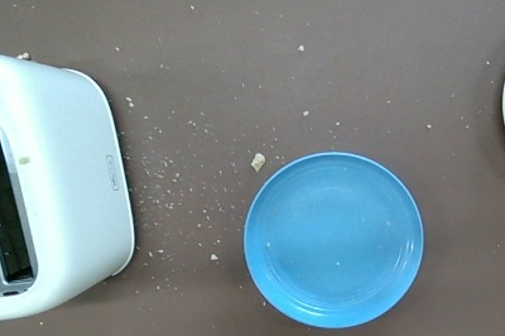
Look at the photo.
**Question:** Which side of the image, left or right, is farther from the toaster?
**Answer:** right

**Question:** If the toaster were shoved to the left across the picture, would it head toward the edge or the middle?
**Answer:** the edge

